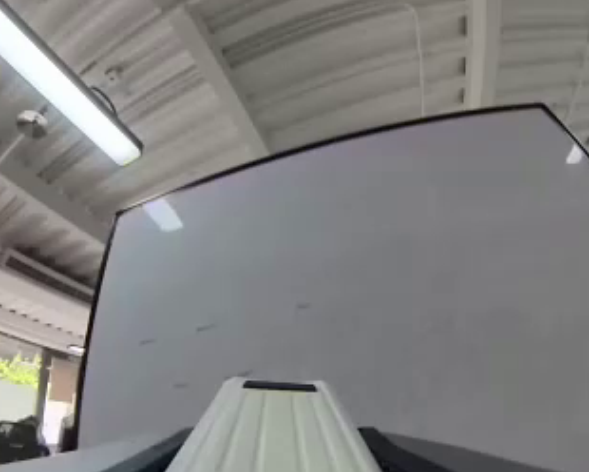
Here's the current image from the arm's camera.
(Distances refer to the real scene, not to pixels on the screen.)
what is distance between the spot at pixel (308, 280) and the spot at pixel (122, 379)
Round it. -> 40 centimeters
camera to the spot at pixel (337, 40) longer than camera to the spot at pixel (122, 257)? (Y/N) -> Y
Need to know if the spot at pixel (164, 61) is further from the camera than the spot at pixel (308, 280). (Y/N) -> Y
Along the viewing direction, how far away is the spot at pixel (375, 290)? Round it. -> 42 centimeters
